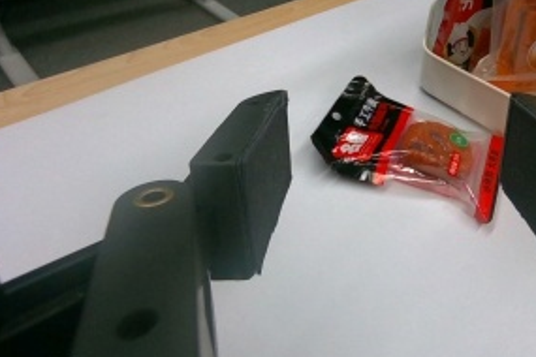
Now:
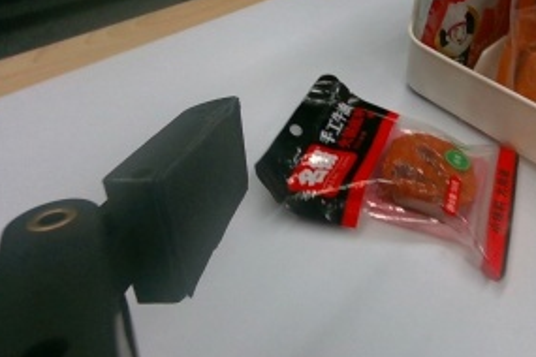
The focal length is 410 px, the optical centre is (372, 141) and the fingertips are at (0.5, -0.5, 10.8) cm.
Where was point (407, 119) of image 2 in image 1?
[420, 112]
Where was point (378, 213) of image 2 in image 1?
[400, 175]
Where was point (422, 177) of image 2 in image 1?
[432, 151]
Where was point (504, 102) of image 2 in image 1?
[497, 99]
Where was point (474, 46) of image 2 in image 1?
[474, 57]
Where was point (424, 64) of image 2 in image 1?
[434, 71]
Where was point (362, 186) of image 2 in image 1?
[387, 155]
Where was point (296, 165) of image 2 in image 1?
[338, 140]
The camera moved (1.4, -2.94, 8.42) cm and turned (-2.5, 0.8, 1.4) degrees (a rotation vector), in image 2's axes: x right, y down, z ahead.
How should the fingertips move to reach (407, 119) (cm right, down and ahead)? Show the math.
Match in image 1: (420, 112)
Lens distortion: small
Corrected for the turn = (420, 112) rotated by (2.5, -0.8, -1.4) degrees = (413, 93)
Parallax in y = 93 - 119 = -26 px
Pixels from centre = 93 - 141 = -48 px
Depth = (focal length * move down - pixels from centre * move ahead) / parallax = (410 * (-2.94) - (-48) * 8.42) / (-26) = (-1205.4 - (-404.16)) / (-26) = -801.24 / (-26) = 30.8 cm
Right of the camera = (x - centre x) * depth / focal length = (407 - 372) * 30.8 / 410 = 2.6 cm
Down from the camera = (y - centre y) * depth / focal length = (119 - 141) * 30.8 / 410 = -1.7 cm
Offset = (right, down, depth) - fingertips = (2.6, -1.7, 30.8) - (0.5, -0.5, 10.8) = (2.1, -1.2, 20.0) cm
If I closed now, would that point be between the fingertips? no
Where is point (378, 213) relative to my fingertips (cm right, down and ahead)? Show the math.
Match in image 1: (400, 175)
Lens distortion: small
Corrected for the turn = (400, 175) rotated by (2.5, -0.8, -1.4) degrees = (395, 156)
Parallax in y = 156 - 213 = -57 px
Pixels from centre = 156 - 141 = 15 px
Depth = (focal length * move down - pixels from centre * move ahead) / parallax = (410 * (-2.94) - 15 * 8.42) / (-57) = (-1205.4 - 126.3) / (-57) = -1331.7 / (-57) = 23.4 cm
Right of the camera = (x - centre x) * depth / focal length = (378 - 372) * 23.4 / 410 = 0.3 cm
Down from the camera = (y - centre y) * depth / focal length = (213 - 141) * 23.4 / 410 = 4.1 cm
Offset = (right, down, depth) - fingertips = (0.3, 4.1, 23.4) - (0.5, -0.5, 10.8) = (-0.2, 4.6, 12.6) cm
If I closed now, would that point be between the fingertips? no
